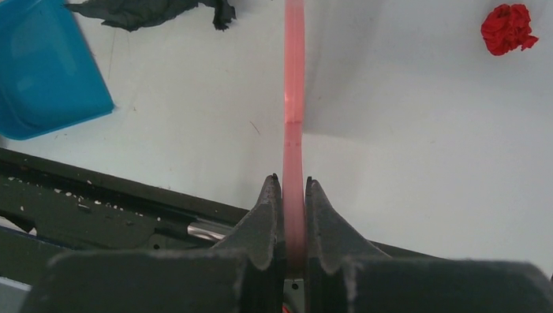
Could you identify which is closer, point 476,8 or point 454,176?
point 476,8

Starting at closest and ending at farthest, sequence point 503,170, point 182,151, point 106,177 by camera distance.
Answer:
point 503,170, point 182,151, point 106,177

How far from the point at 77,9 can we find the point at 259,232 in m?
0.285

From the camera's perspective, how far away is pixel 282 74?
29.2cm

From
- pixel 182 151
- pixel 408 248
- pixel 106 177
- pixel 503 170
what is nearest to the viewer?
pixel 503 170

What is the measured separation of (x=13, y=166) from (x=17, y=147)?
0.027 meters

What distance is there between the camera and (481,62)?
256mm

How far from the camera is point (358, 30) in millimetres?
270

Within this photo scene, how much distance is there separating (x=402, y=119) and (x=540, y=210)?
14.0cm

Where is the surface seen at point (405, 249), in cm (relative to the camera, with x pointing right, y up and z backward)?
(11.7, -8.4, -30.3)

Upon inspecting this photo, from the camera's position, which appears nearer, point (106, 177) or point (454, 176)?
point (454, 176)

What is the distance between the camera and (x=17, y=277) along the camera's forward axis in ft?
1.299

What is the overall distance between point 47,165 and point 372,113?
0.333 metres

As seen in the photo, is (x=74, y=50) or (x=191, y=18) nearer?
(x=191, y=18)

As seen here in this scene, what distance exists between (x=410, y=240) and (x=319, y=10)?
21.5 cm

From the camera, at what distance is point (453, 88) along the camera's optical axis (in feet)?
0.867

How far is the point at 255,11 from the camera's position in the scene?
285 mm

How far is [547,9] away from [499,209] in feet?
0.531

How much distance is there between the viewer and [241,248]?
0.262 ft

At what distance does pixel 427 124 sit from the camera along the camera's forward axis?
0.274 m

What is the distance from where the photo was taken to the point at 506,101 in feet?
0.846

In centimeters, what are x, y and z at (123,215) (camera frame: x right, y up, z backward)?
(-15.3, -5.9, -35.5)

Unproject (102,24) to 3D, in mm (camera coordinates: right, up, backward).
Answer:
(-156, 119, -314)
